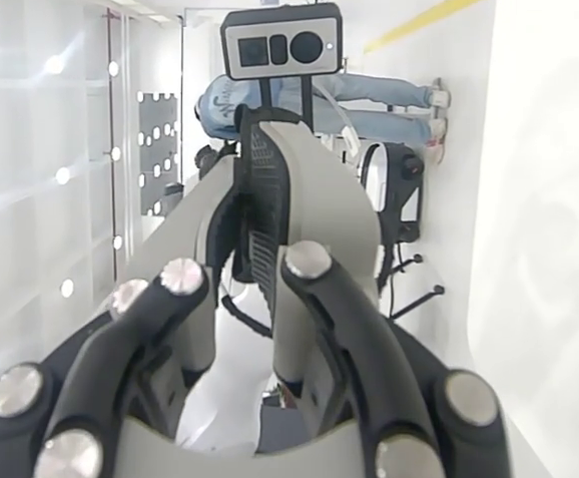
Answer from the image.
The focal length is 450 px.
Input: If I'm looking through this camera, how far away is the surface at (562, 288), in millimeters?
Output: About 388 millimeters from the camera.
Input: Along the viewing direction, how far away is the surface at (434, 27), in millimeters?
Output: The depth is 2674 millimeters.
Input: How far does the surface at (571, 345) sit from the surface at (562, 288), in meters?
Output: It comes to 0.041 meters.
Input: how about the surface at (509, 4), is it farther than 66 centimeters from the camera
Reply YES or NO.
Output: NO.
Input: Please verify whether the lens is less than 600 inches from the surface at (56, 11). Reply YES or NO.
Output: YES.
